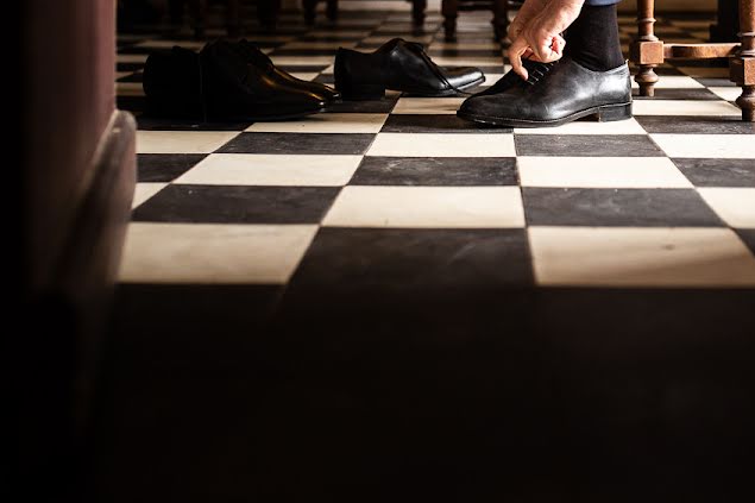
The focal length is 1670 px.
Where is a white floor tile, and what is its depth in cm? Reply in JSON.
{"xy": [645, 258], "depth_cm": 164.8}
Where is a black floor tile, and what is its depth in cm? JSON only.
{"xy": [411, 259], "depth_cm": 163.3}
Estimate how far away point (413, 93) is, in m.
2.709
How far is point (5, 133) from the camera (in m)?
1.191
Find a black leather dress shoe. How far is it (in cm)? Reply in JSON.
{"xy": [555, 98], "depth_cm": 234.5}
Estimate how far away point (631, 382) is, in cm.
138.1
